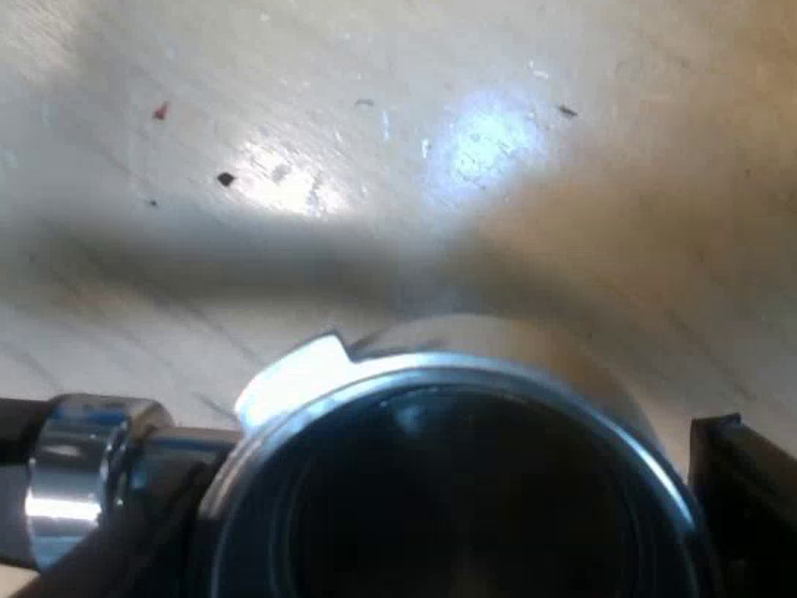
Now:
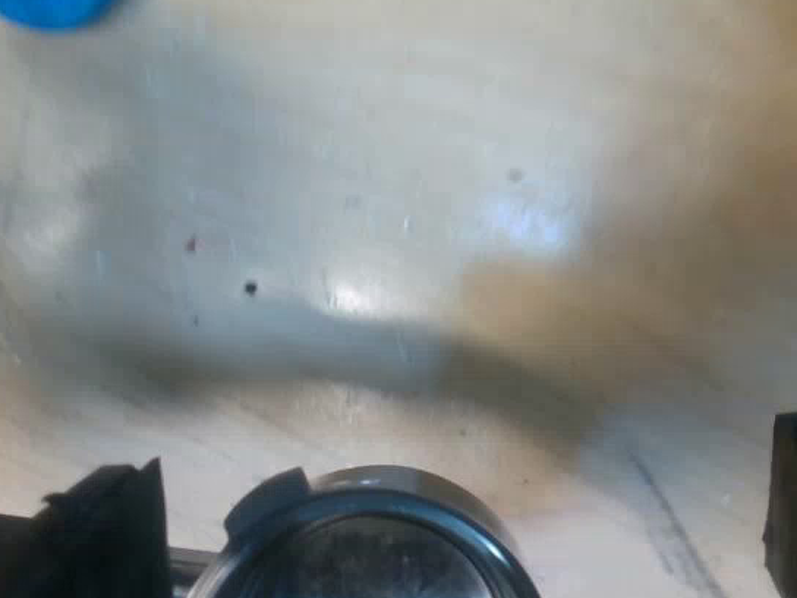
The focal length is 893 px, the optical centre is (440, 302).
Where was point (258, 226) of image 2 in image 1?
[247, 107]
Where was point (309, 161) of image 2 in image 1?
[322, 41]
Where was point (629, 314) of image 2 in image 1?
[662, 291]
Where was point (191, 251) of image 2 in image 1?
[159, 120]
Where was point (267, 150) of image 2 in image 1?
[272, 16]
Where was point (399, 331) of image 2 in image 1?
[394, 262]
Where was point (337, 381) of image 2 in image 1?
[312, 305]
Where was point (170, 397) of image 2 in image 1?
[112, 286]
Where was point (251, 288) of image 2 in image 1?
[226, 178]
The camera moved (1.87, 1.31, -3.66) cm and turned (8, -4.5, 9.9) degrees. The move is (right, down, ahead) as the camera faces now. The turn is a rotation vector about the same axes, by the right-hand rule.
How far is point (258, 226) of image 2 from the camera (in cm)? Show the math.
In image 1: (247, 107)
Lens distortion: small
Without the rotation = (247, 107) rotated by (-8, 4.5, -9.9) degrees = (303, 265)
Parallax in x = 303 − 258 = 45 px
Pixels from centre = 303 − 440 = -137 px
Depth = (focal length × move right − pixels from centre × move ahead) ÷ parallax = (893 × 1.87 − (-137) × (-3.66)) ÷ 45 = (1669.91 − 501.42) ÷ 45 = 1168.49 ÷ 45 = 26.0 cm
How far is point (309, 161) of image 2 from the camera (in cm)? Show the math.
In image 1: (322, 41)
Lens distortion: small
Without the rotation = (322, 41) rotated by (-8, 4.5, -9.9) degrees = (364, 190)
Parallax in x = 364 − 309 = 55 px
Pixels from centre = 364 − 440 = -76 px
Depth = (focal length × move right − pixels from centre × move ahead) ÷ parallax = (893 × 1.87 − (-76) × (-3.66)) ÷ 55 = (1669.91 − 278.16) ÷ 55 = 1391.75 ÷ 55 = 25.3 cm
